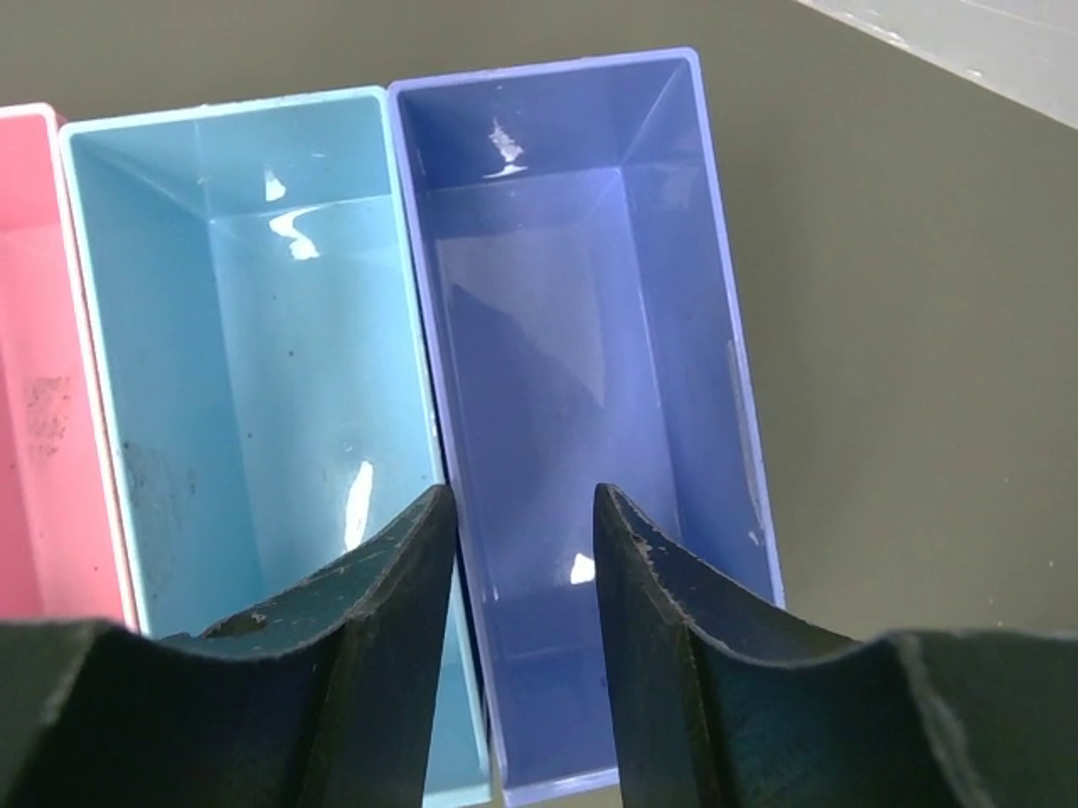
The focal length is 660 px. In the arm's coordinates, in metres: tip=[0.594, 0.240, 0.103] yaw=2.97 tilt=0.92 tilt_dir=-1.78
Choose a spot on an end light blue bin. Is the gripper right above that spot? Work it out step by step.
End light blue bin: at (241, 226)
Where the gripper would land: (513, 480)
Gap right in the image: about -0.091 m
Gap up in the image: about 0.084 m
Image right, in the arm's axes = (cos(yaw), sin(yaw)) = (cos(2.97), sin(2.97)) = (-0.985, 0.171)
Image up, in the arm's axes = (-sin(yaw), cos(yaw)) = (-0.171, -0.985)
Move = gap right * image right + gap up * image up = -0.091 * (-0.985, 0.171) + 0.084 * (-0.171, -0.985) = (0.075, -0.098) m
Target = tip + move = (0.594, 0.240) + (0.075, -0.098) = (0.669, 0.142) m
Length of the move = sqrt(0.075^2 + (-0.098)^2) = 0.123 m
Lined up (within 0.02 m)? 0.123 >= 0.02, so no
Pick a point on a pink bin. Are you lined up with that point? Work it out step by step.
Pink bin: at (61, 547)
Where the gripper would land: (513, 480)
Gap right in the image: about -0.146 m
Gap up in the image: about -0.022 m
Image right, in the arm's axes = (cos(yaw), sin(yaw)) = (cos(2.97), sin(2.97)) = (-0.985, 0.171)
Image up, in the arm's axes = (-sin(yaw), cos(yaw)) = (-0.171, -0.985)
Move = gap right * image right + gap up * image up = -0.146 * (-0.985, 0.171) + (-0.022) * (-0.171, -0.985) = (0.148, -0.003) m
Target = tip + move = (0.594, 0.240) + (0.148, -0.003) = (0.742, 0.237) m
Length of the move = sqrt(0.148^2 + (-0.003)^2) = 0.148 m
Lined up (within 0.02 m)? 0.148 >= 0.02, so no
